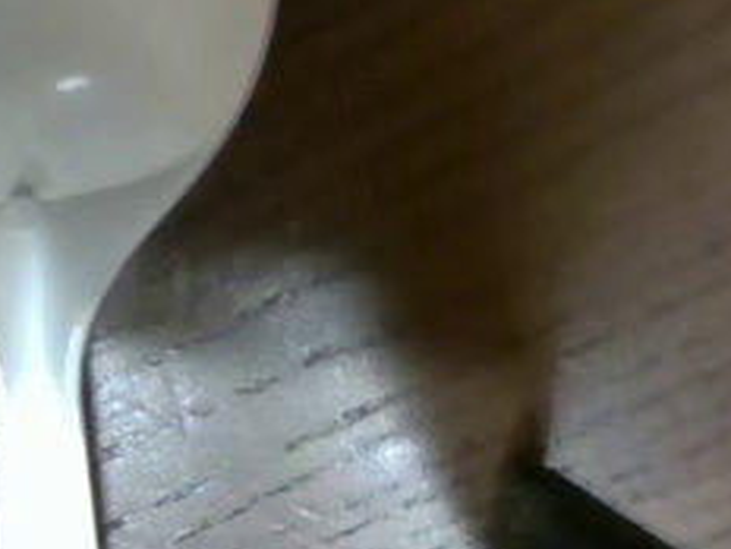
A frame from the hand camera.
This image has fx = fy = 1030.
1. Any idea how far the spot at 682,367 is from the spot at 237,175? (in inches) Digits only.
1.7
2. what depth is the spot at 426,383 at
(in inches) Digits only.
3.7
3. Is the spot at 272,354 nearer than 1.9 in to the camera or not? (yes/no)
No.
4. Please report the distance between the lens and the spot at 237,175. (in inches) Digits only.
3.1
